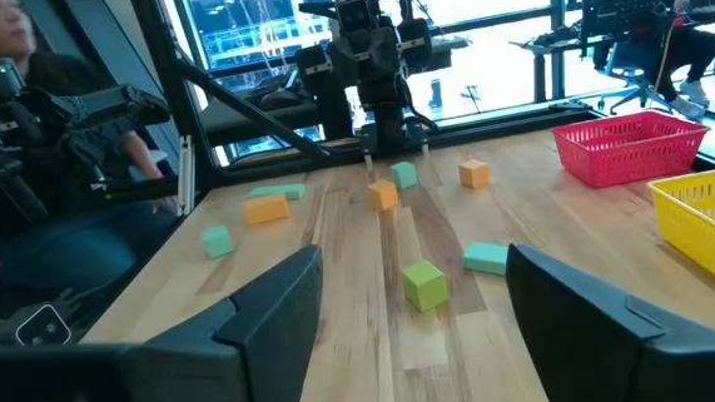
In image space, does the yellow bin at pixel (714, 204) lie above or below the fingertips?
above
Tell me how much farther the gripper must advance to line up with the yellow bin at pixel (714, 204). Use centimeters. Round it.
approx. 27 cm
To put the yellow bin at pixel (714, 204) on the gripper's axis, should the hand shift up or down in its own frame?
down
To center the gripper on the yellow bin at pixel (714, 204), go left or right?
right
